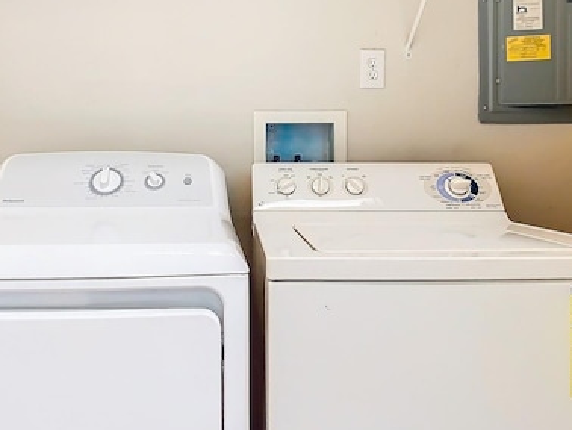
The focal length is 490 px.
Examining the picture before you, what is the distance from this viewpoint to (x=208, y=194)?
4.10 feet

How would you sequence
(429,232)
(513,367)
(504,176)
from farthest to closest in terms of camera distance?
1. (504,176)
2. (429,232)
3. (513,367)

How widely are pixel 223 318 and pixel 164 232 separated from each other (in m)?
0.25

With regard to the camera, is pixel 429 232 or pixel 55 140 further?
pixel 55 140

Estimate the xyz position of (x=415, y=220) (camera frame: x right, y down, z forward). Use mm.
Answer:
(325, 8, 1307)

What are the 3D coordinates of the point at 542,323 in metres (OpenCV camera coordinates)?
(0.41, 0.17, 0.87)

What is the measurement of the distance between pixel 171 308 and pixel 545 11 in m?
1.43

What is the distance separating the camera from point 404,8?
152 centimetres

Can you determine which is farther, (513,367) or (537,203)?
(537,203)

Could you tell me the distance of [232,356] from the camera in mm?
796

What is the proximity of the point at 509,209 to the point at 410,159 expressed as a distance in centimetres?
36

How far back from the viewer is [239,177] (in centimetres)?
151

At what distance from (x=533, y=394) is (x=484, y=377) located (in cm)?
9

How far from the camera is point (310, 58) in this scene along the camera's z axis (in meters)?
1.50

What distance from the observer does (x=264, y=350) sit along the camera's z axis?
0.89 metres

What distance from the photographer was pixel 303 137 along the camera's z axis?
1.52m

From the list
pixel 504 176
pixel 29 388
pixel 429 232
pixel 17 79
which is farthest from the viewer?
pixel 504 176

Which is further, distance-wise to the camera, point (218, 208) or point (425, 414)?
point (218, 208)

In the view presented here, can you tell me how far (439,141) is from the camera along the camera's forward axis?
62.8 inches

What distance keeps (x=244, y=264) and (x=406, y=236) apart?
1.39ft

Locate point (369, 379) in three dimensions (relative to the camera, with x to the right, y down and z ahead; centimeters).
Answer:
(13, 26, 85)

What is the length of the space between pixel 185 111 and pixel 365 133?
0.57 metres

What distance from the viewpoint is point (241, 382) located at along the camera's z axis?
81cm
